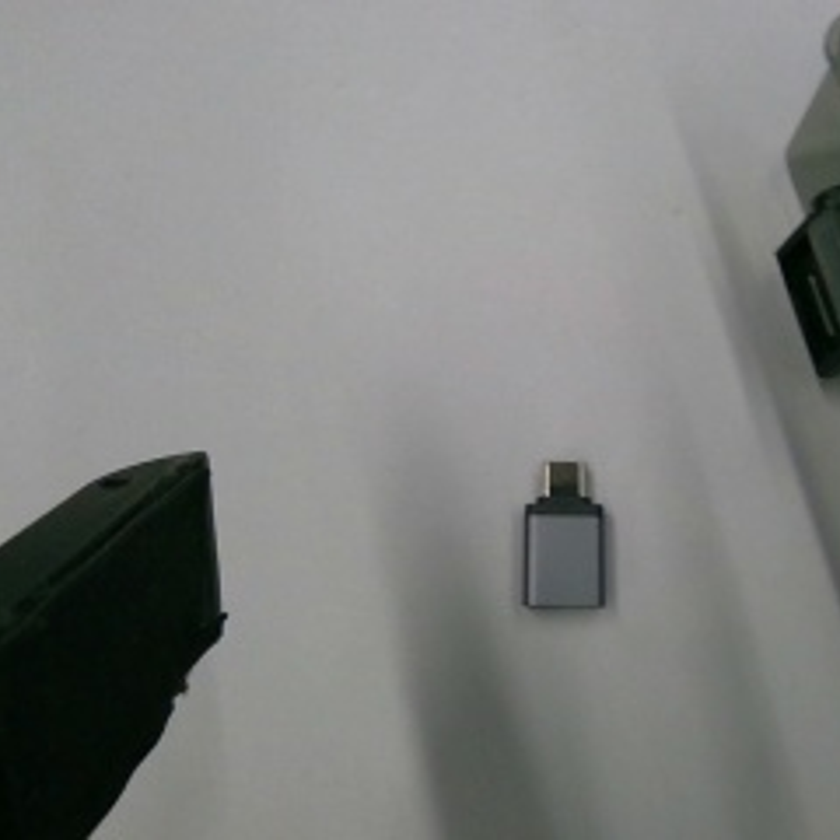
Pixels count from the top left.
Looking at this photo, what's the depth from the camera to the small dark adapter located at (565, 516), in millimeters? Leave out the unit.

138

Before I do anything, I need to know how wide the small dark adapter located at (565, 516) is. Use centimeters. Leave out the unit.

1.4

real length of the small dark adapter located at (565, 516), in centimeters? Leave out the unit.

2.6

